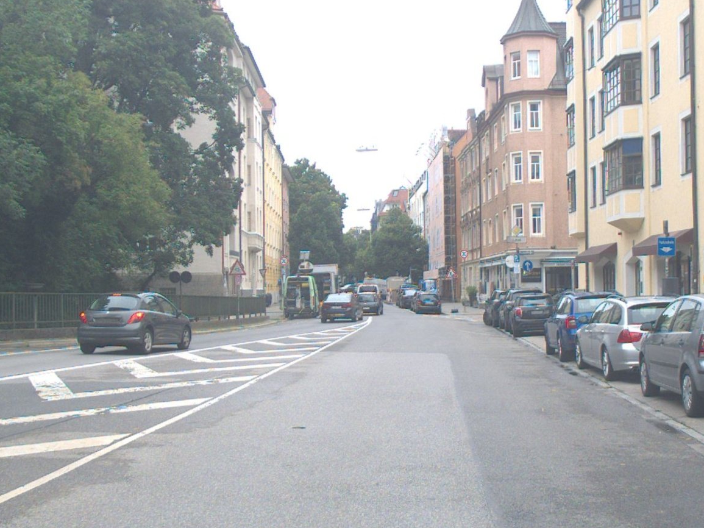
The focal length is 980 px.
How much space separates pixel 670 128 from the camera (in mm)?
35297

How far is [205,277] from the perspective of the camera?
62115 mm

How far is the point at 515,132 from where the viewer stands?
66675 mm

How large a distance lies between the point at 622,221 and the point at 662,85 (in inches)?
229

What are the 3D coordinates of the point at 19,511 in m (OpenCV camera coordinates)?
(-2.26, 1.60, 6.74)

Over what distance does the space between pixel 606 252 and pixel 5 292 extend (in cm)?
2465

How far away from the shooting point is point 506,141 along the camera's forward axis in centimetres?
6772

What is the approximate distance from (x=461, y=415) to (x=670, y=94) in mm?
25965

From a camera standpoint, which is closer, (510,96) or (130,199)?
(130,199)

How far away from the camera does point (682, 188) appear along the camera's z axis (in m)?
33.8

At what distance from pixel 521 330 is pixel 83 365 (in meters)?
17.6

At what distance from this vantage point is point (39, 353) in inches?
994

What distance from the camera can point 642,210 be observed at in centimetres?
3831

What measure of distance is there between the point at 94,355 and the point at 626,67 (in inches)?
1057

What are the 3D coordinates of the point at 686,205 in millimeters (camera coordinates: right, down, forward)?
(11485, -1902, 33591)

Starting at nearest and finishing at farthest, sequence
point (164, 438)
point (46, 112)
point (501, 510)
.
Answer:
point (501, 510) < point (164, 438) < point (46, 112)

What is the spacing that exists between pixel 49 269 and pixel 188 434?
29.8 m

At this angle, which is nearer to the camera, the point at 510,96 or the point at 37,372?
the point at 37,372

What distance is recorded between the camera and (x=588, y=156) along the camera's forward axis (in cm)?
4815

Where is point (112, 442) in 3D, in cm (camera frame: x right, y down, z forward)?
(-237, 169, 981)

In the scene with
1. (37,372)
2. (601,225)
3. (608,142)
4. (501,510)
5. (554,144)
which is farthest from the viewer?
(554,144)

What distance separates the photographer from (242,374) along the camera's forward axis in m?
18.2

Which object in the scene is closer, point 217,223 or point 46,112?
point 46,112
